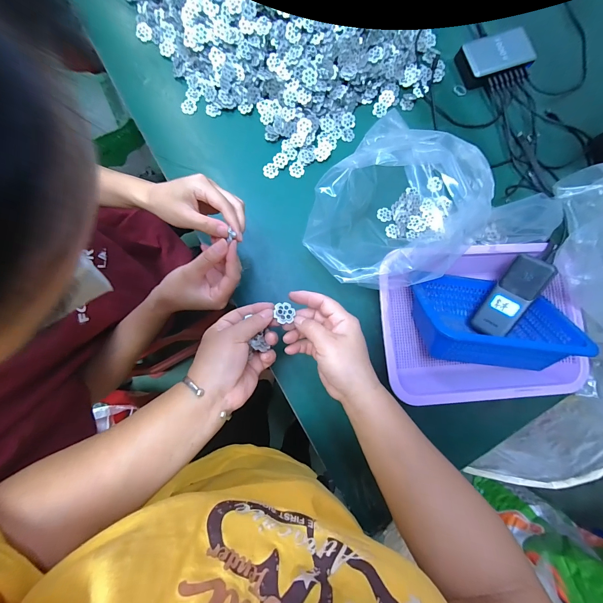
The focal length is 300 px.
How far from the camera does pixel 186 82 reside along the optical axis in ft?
1.684

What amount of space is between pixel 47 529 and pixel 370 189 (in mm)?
541

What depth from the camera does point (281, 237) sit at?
1.650 feet

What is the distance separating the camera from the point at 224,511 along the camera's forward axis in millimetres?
194

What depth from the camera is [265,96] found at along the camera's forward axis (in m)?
0.511

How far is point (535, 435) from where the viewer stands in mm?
769

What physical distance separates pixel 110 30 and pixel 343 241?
54.1cm

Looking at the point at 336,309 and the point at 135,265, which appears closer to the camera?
the point at 336,309

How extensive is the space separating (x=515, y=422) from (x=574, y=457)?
265 millimetres

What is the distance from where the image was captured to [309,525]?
21.6 centimetres

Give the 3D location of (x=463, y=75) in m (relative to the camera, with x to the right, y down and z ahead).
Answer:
(0.307, -0.427, 0.560)

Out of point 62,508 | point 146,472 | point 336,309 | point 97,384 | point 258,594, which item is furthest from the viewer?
point 97,384

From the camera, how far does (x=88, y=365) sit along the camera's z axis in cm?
38.4

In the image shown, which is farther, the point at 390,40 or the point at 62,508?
the point at 390,40

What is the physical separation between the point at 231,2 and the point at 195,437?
60.6 centimetres

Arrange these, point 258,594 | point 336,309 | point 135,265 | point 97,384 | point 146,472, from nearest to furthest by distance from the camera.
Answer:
point 258,594, point 146,472, point 336,309, point 97,384, point 135,265

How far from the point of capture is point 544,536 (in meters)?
0.854

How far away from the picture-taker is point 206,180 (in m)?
0.334

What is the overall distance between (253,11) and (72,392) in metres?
0.589

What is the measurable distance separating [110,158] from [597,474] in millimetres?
1195

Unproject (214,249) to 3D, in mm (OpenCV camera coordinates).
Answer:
(-98, -59, 332)

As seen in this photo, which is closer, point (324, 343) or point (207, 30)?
point (324, 343)

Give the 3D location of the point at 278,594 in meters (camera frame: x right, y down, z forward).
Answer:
(-0.013, 0.167, 0.169)
